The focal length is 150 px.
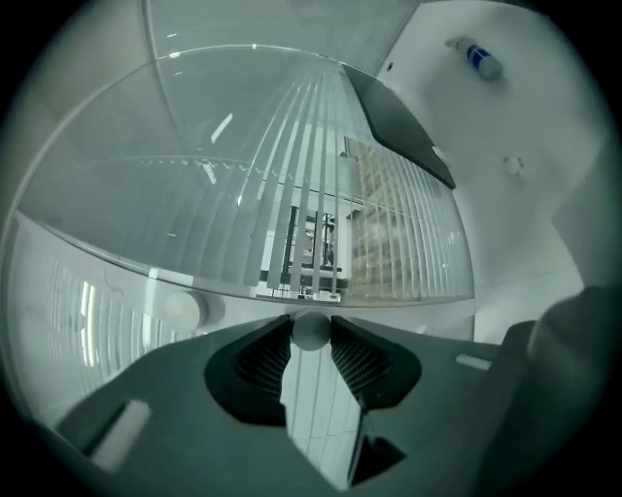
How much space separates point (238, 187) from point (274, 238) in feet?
0.23

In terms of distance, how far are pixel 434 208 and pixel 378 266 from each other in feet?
0.65

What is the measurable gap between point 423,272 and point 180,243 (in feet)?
0.90

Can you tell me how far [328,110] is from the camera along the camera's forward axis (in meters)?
0.23

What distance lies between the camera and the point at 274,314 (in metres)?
0.10

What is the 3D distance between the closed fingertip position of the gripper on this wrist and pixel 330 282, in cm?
2.9

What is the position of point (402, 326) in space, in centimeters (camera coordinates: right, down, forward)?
(9.2, 8.1, 12.3)

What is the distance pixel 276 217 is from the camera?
0.449 feet

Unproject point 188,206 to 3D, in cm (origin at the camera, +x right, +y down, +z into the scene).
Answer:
(-12.0, -3.9, 11.6)

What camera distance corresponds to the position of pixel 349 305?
0.394 ft

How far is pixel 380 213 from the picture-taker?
17.3cm

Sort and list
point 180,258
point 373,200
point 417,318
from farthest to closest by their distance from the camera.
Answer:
point 373,200 > point 417,318 > point 180,258

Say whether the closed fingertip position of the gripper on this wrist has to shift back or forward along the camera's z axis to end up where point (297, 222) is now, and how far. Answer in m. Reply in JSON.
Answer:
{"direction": "forward", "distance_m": 0.031}

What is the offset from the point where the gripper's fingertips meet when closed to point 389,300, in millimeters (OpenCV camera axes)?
(73, 2, 26)

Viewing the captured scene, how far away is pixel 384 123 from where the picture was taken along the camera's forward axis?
210 millimetres

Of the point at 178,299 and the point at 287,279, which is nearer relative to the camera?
the point at 178,299

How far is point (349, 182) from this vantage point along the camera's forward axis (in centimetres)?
17.7

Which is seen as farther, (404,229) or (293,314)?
(404,229)

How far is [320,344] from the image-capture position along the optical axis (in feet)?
0.34

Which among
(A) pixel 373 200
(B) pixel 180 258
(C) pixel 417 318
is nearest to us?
(B) pixel 180 258

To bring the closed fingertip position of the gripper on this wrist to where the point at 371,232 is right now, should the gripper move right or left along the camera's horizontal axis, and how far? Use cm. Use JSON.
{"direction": "right", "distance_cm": 6.1}

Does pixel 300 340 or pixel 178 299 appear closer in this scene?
pixel 178 299

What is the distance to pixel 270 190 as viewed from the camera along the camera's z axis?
145mm

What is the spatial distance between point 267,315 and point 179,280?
78 mm

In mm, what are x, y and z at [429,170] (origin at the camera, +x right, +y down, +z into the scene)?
(220, -143, 212)

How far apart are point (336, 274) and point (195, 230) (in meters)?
0.14
